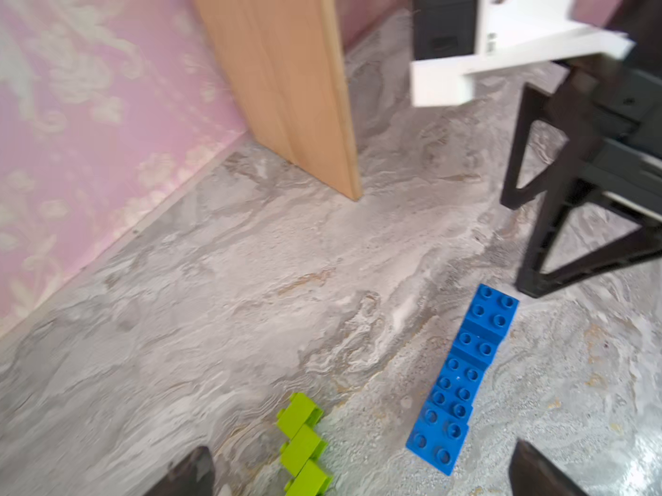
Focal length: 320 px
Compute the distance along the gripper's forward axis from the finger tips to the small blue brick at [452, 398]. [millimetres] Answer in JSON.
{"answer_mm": 109}

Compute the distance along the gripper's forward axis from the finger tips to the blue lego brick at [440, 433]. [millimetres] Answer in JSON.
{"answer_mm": 80}

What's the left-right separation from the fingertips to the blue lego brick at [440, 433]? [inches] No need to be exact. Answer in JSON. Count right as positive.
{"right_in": 2}

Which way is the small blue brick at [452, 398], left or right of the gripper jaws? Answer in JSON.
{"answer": "right"}

